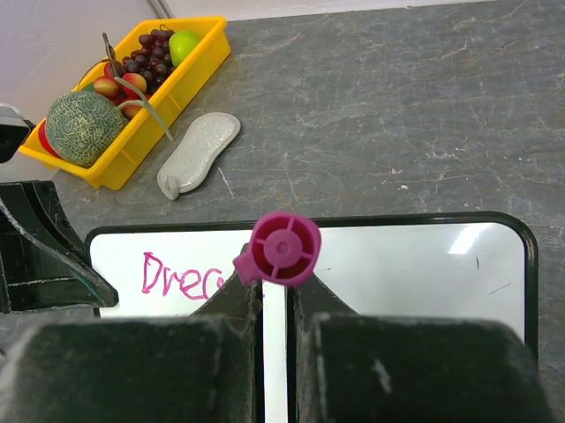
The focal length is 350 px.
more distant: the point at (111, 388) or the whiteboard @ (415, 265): The whiteboard @ (415, 265)
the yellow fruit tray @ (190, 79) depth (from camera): 58.9 cm
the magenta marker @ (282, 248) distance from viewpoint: 8.2 cm
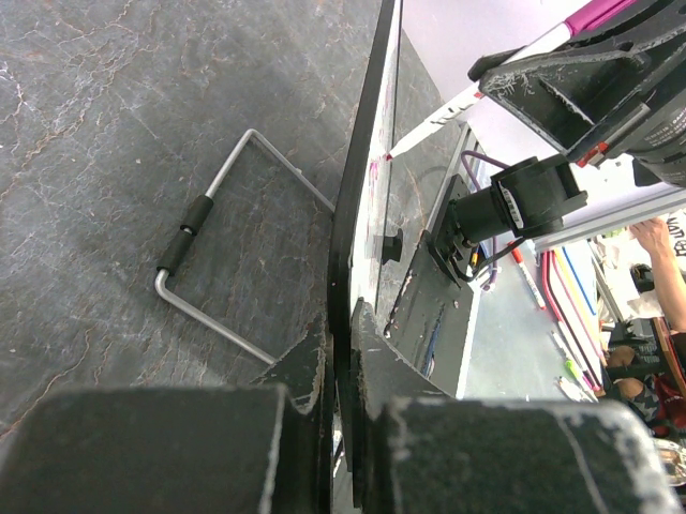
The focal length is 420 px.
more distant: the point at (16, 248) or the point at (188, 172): The point at (188, 172)
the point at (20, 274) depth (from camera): 17.8 cm
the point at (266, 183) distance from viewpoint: 31.3 cm
